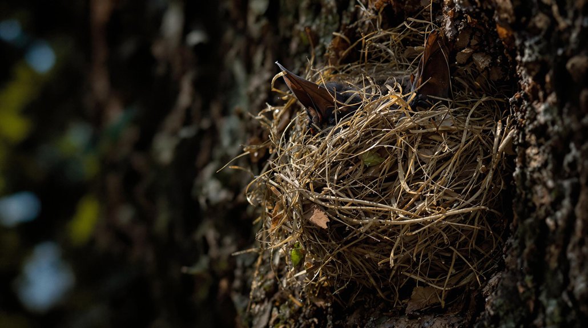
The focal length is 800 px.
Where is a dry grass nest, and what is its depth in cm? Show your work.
Location: (388, 179)
Edge pixels: (282, 259), (501, 90)
Span in the image = sqrt((501 - 282)^2 + (259 - 90)^2) = 277 px
Actual span ≈ 13.0 cm
Distance = focal length * actual span / span in the image = 800 * 13.0 / 277 = 37.5 cm
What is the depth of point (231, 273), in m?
0.523
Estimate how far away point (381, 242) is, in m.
0.375
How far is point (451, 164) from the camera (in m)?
0.365
